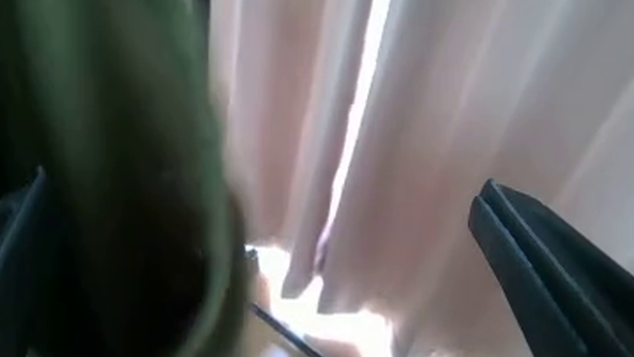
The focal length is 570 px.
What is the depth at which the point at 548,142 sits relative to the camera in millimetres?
748

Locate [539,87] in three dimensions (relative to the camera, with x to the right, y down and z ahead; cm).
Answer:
(24.4, -9.9, 69.4)

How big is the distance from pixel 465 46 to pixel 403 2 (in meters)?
0.098

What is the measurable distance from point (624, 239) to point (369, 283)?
1.656 ft

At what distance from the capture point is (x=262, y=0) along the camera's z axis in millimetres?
861

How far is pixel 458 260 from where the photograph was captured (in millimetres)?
928

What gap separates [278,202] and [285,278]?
166 mm

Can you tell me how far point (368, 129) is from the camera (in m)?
0.876

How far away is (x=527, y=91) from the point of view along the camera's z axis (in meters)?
0.699

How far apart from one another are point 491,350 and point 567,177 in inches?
14.93

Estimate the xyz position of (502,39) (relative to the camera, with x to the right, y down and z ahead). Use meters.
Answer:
(0.205, -0.154, 0.701)

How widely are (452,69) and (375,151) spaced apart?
178 mm

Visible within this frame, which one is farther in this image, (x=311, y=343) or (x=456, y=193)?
(x=311, y=343)

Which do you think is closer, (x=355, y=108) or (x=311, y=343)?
(x=355, y=108)

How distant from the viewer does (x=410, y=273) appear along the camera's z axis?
1.031m

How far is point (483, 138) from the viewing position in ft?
2.545

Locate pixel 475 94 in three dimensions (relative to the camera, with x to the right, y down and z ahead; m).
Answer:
(0.194, -0.102, 0.766)

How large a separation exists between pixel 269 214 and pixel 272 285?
0.173 metres

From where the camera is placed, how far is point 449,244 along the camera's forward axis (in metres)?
0.906

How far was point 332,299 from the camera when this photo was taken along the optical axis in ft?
3.963
